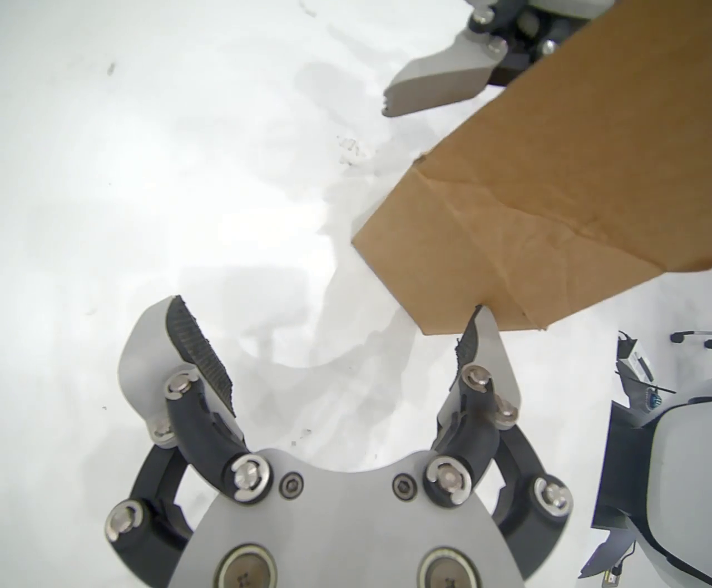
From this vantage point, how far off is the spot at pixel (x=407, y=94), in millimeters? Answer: 109 millimeters.
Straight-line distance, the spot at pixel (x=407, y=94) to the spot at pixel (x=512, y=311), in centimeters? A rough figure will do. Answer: 10 centimeters.
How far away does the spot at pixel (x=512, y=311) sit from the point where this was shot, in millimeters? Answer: 111 millimeters.
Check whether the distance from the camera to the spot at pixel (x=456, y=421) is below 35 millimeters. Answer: No.
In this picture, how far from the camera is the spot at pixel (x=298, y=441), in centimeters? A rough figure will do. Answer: 15 centimeters.
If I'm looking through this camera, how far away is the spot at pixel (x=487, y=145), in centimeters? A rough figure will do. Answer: 8 centimeters.
